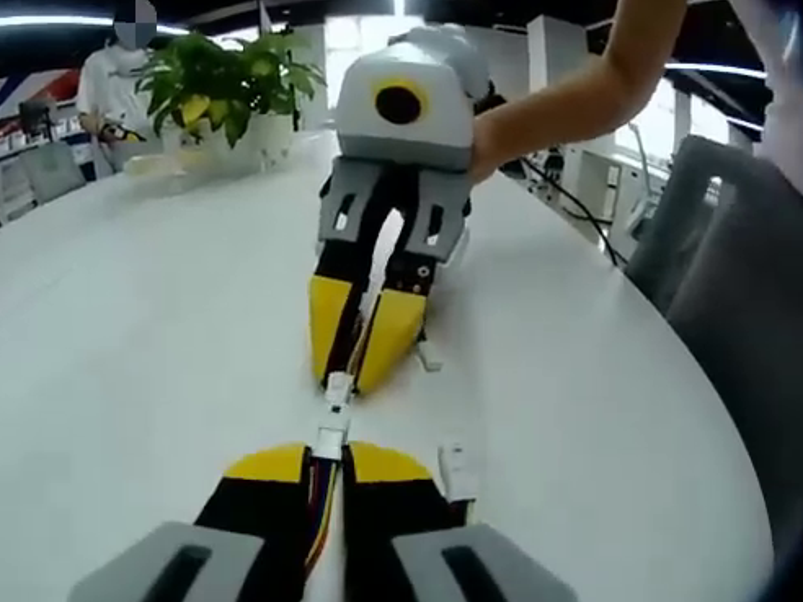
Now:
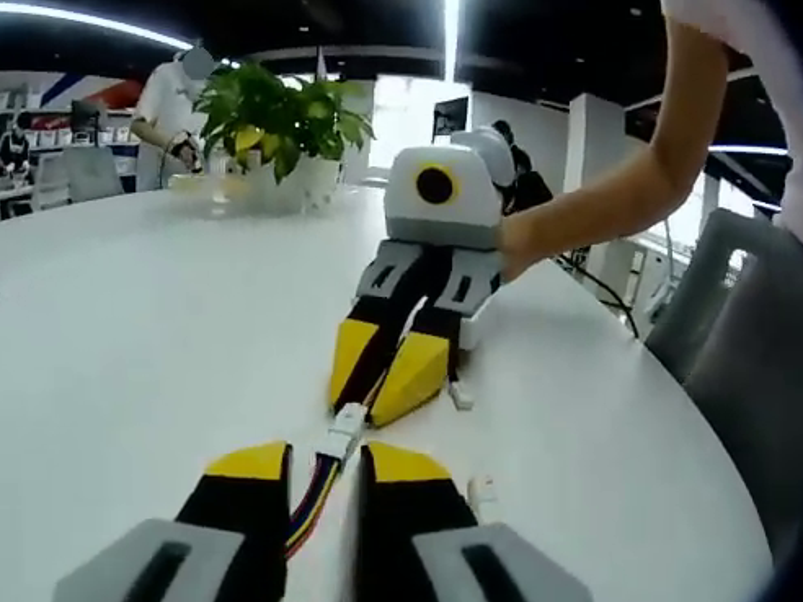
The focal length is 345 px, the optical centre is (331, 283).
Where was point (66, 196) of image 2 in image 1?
[30, 199]
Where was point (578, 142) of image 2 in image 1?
[539, 65]
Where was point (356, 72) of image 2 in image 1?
[303, 18]
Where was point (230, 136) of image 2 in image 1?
[178, 109]
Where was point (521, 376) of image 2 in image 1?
[497, 320]
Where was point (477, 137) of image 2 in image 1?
moved
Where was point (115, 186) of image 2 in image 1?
[76, 177]
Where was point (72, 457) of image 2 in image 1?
[79, 480]
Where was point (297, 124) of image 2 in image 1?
[245, 83]
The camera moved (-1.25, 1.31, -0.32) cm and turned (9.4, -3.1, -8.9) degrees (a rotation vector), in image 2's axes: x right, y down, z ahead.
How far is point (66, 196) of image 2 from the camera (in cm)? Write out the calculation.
In image 1: (30, 199)
Lens distortion: too large to triangulate
Depth ≈ 191.7 cm
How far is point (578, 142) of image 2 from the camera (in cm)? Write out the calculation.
In image 1: (539, 65)
Lens distortion: too large to triangulate
Depth ≈ 386.0 cm
